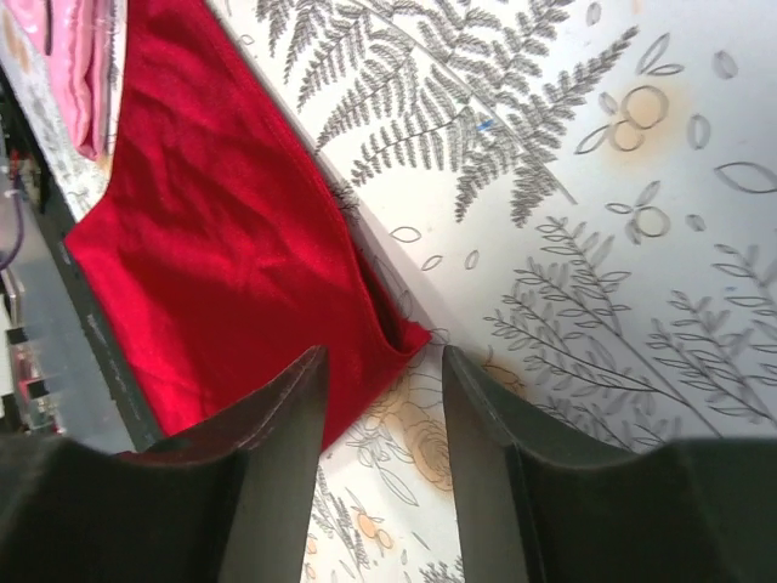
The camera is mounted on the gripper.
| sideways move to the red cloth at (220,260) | 83 mm to the left. |
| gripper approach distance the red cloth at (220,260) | 85 mm. |
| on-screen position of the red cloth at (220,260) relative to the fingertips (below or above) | Above. |
